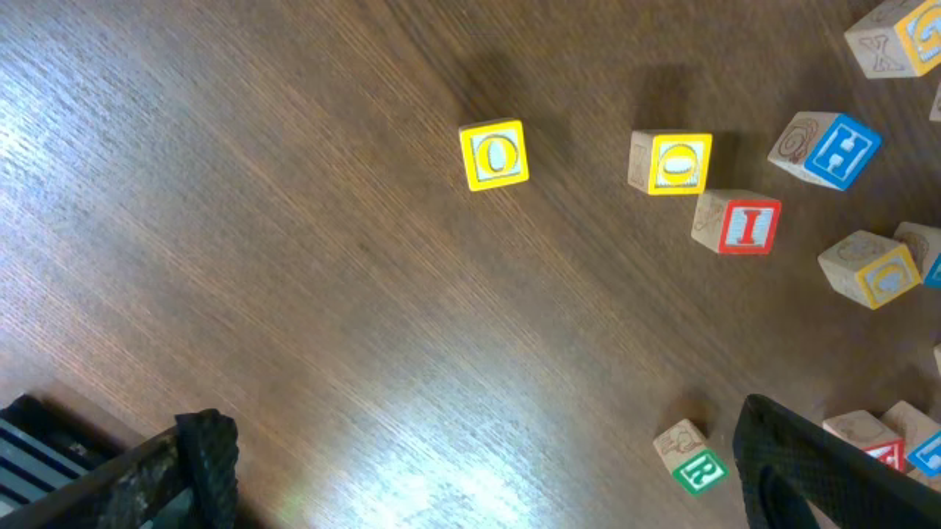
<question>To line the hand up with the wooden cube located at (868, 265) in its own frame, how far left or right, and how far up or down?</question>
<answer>right 224 millimeters, down 44 millimeters</answer>
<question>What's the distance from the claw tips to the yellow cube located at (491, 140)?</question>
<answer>167 millimeters</answer>
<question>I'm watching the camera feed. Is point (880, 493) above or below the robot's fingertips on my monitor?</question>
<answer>below</answer>
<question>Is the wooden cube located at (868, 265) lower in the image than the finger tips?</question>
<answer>no</answer>
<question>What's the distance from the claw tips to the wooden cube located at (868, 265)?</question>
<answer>284 millimeters</answer>
